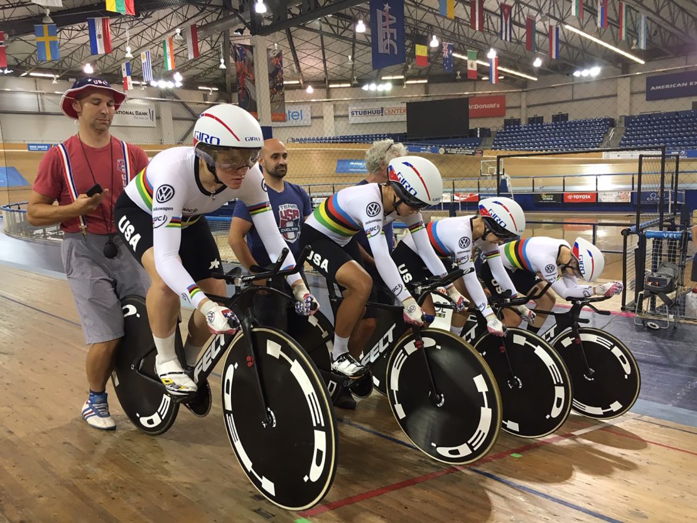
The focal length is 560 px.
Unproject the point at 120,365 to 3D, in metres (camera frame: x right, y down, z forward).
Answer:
(-1.14, 0.52, 2.79)

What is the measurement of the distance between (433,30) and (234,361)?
2738 centimetres

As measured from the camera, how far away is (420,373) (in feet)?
8.21

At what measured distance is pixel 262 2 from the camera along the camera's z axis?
11.5 meters

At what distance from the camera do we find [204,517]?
200cm

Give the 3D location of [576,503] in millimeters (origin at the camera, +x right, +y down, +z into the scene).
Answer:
(876, 933, 2141)

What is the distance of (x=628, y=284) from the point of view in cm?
747

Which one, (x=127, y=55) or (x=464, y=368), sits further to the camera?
(x=127, y=55)

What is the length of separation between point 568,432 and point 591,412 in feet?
0.90

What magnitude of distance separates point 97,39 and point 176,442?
35.3 ft

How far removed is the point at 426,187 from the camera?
2381 mm

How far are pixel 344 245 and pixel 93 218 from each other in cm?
122

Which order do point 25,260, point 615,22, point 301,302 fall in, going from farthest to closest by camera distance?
point 615,22
point 25,260
point 301,302

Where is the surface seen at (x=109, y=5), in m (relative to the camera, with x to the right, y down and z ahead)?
(-3.63, -3.88, 8.45)

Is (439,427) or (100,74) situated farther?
(100,74)

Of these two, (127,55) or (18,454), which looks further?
(127,55)

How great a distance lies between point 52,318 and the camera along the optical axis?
203 inches

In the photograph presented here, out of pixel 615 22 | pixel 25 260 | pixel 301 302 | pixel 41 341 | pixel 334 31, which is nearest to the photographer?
pixel 301 302

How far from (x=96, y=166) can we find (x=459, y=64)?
102 feet

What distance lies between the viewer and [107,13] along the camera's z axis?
54.7 feet

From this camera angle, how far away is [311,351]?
283 cm

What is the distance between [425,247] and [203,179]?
125 cm

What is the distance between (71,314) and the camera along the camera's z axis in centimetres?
530
